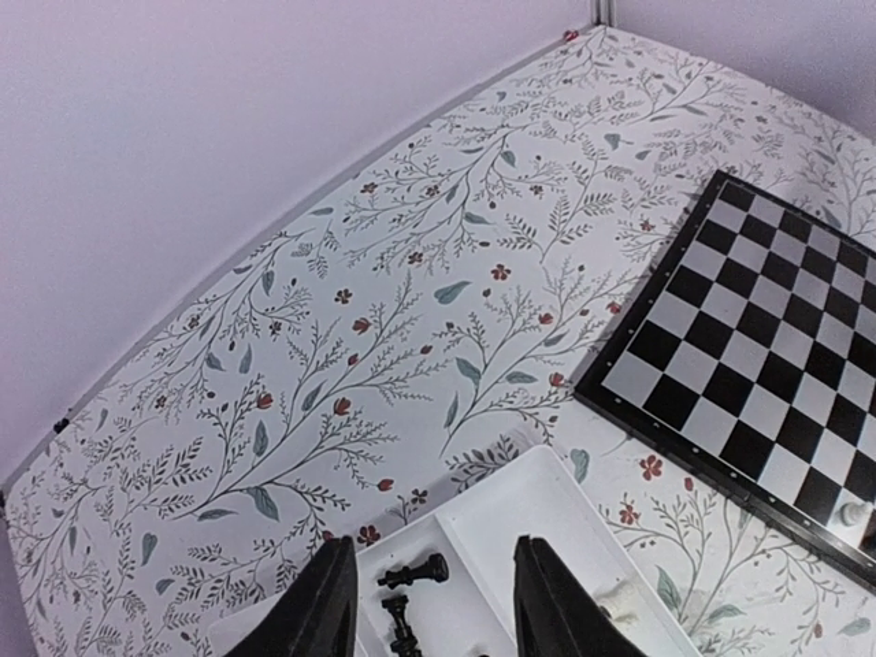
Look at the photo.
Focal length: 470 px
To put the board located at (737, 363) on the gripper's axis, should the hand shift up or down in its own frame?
down
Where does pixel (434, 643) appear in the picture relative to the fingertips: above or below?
below
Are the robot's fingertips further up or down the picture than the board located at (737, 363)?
down
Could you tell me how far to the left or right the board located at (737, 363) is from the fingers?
right by 214 mm
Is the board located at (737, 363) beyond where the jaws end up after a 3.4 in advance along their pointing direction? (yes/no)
yes
